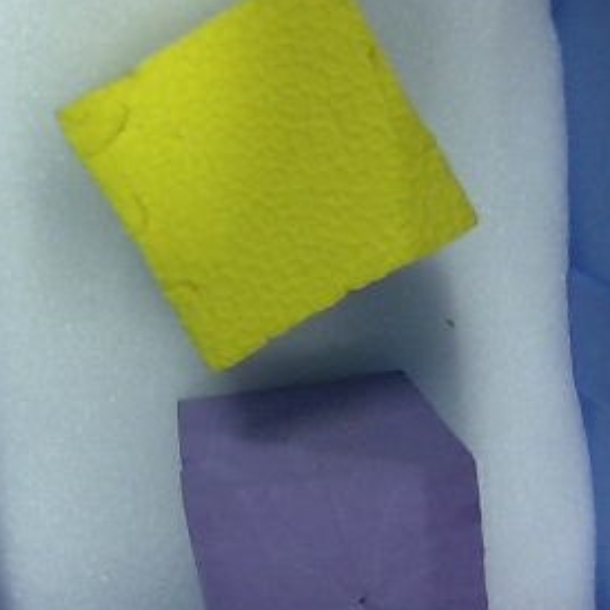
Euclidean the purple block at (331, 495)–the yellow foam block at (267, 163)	0.067m
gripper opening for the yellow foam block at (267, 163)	0.057m
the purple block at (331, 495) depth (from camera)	0.204m
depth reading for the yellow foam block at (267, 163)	0.193m
